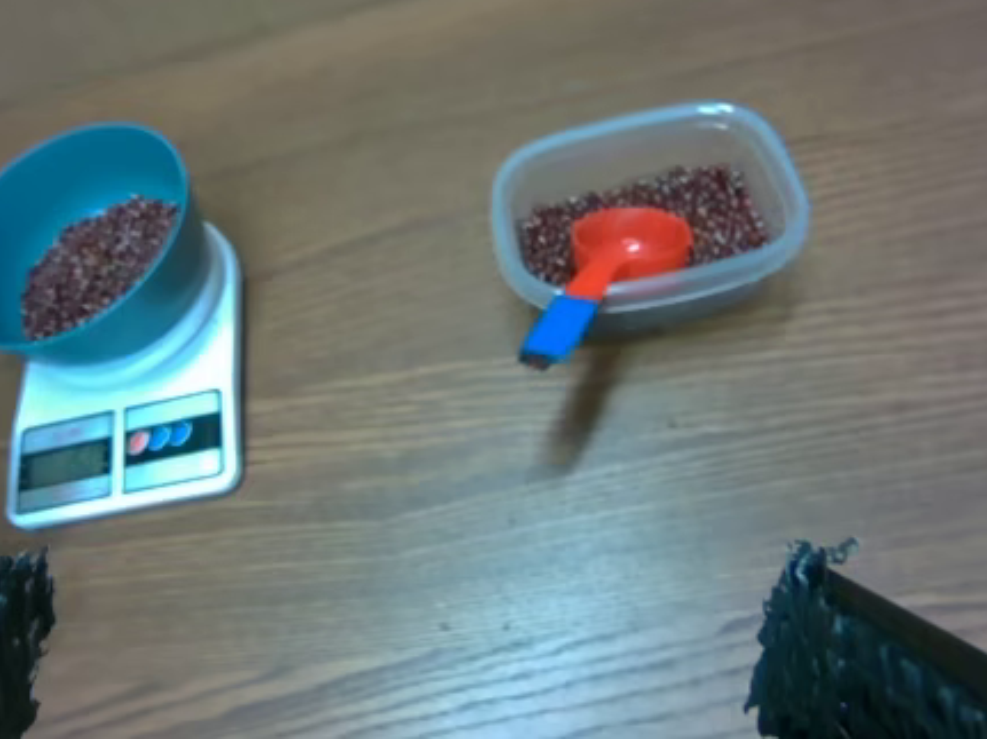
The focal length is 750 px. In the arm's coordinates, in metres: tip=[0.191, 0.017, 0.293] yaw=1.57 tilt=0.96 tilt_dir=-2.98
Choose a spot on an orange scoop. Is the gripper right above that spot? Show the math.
Orange scoop: pixel (630, 239)
Going straight down, the gripper lands at: (551, 706)
Gap right in the image ~ 0.065 m
Gap up in the image ~ 0.233 m
Image right, in the arm's axes = (cos(yaw), sin(yaw)) = (cos(1.57), sin(1.57)) = (0.001, 1.000)
Image up, in the arm's axes = (-sin(yaw), cos(yaw)) = (-1.000, 0.001)
Move = gap right * image right + gap up * image up = 0.065 * (0.001, 1.000) + 0.233 * (-1.000, 0.001) = (-0.233, 0.065) m
Goal = tip + move = (0.191, 0.017) + (-0.233, 0.065) = (-0.042, 0.082) m
Length of the move = sqrt((-0.233)**2 + 0.065**2) = 0.242 m
Lined up (within 0.02 m)? 0.242 >= 0.02, so no
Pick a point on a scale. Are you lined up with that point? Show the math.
Scale: pixel (127, 428)
Going straight down, the gripper lands at: (551, 706)
Gap right in the image ~ -0.249 m
Gap up in the image ~ 0.154 m
Image right, in the arm's axes = (cos(yaw), sin(yaw)) = (cos(1.57), sin(1.57)) = (0.001, 1.000)
Image up, in the arm's axes = (-sin(yaw), cos(yaw)) = (-1.000, 0.001)
Move = gap right * image right + gap up * image up = -0.249 * (0.001, 1.000) + 0.154 * (-1.000, 0.001) = (-0.154, -0.249) m
Goal = tip + move = (0.191, 0.017) + (-0.154, -0.249) = (0.037, -0.232) m
Length of the move = sqrt((-0.154)**2 + (-0.249)**2) = 0.293 m
Lined up (within 0.02 m)? 0.293 >= 0.02, so no
